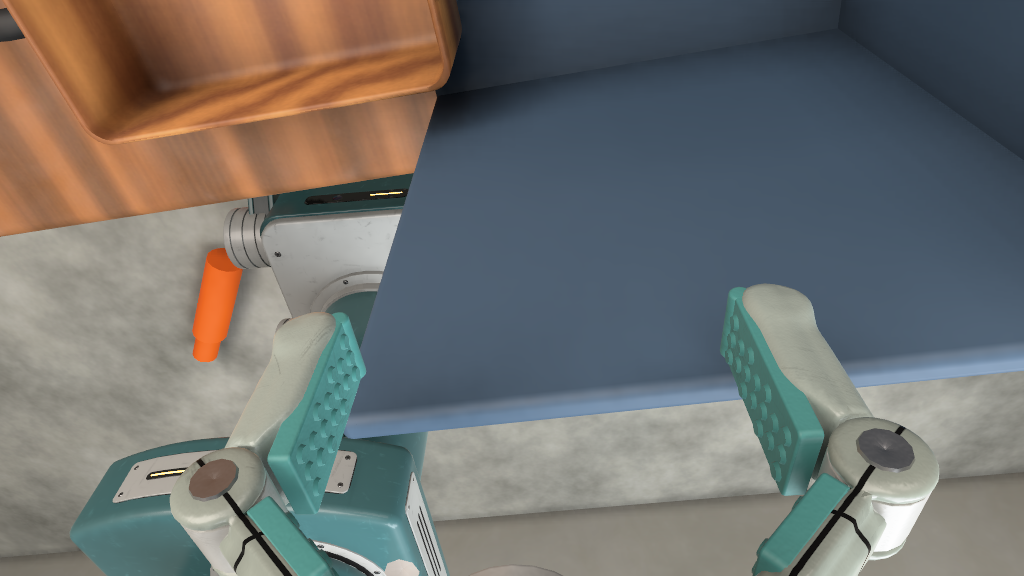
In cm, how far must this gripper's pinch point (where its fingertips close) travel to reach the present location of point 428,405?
4.0

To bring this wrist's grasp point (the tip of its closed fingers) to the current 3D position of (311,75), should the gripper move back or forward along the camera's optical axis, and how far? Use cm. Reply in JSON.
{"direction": "forward", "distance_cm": 16.7}

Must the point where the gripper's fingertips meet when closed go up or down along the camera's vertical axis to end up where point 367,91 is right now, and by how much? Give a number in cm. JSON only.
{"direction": "up", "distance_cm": 8.8}

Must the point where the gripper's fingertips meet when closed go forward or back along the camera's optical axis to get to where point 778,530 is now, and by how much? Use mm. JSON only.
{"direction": "back", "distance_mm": 45}

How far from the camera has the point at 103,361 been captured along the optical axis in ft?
5.189

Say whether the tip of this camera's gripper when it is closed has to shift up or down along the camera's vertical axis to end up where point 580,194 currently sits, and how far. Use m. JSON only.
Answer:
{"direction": "up", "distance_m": 0.039}

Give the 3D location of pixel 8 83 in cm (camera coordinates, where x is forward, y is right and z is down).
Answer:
(32.1, -26.2, -10.6)

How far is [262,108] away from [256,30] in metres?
0.056

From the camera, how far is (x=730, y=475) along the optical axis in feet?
5.996

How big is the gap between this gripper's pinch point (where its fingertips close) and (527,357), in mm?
33

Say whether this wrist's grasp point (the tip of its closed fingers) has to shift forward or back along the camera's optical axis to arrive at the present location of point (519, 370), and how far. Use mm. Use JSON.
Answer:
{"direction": "forward", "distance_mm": 28}

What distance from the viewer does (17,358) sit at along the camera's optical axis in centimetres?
158.0

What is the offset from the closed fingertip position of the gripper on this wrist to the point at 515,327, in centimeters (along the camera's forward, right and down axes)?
(4.1, -0.4, 0.3)

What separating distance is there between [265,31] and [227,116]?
0.057 m

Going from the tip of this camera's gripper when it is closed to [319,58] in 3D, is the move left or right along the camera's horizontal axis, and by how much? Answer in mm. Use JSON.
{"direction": "left", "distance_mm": 97}

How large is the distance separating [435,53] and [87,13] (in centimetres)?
15.1

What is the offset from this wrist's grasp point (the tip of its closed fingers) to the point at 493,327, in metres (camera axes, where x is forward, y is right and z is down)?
(0.042, -0.010, 0.003)

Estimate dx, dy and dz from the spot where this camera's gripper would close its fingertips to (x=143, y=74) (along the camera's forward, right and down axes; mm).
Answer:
(180, -183, -111)

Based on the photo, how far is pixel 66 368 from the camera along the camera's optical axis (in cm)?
160.0

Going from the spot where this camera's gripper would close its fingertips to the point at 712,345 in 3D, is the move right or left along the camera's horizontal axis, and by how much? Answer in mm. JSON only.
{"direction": "right", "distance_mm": 42}
